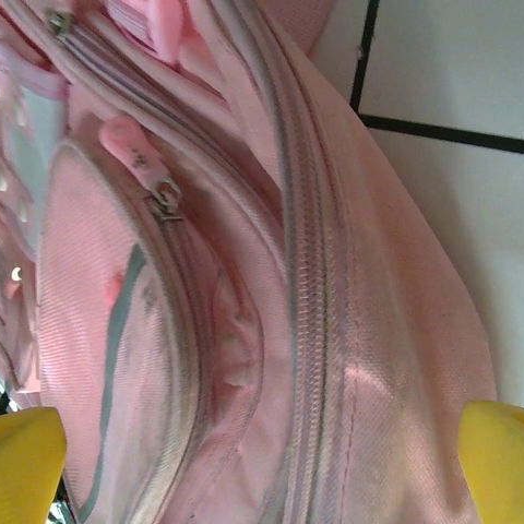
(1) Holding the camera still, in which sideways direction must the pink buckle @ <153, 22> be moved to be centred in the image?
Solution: right
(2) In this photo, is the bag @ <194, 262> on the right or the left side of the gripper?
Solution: left
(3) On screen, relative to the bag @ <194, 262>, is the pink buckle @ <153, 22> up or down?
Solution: up
